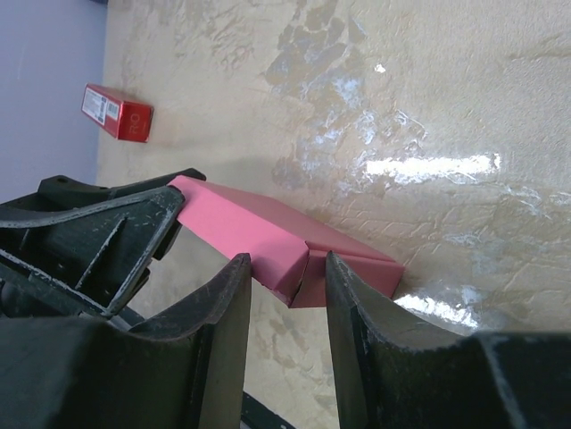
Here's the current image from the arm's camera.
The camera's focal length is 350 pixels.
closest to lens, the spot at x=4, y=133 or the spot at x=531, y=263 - The spot at x=531, y=263
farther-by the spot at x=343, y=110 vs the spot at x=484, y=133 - 6.3 cm
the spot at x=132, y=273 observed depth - 20.0 cm
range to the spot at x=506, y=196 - 16.0 cm
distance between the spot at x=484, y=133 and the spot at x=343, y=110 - 9.1 cm
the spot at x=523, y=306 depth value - 15.4 cm
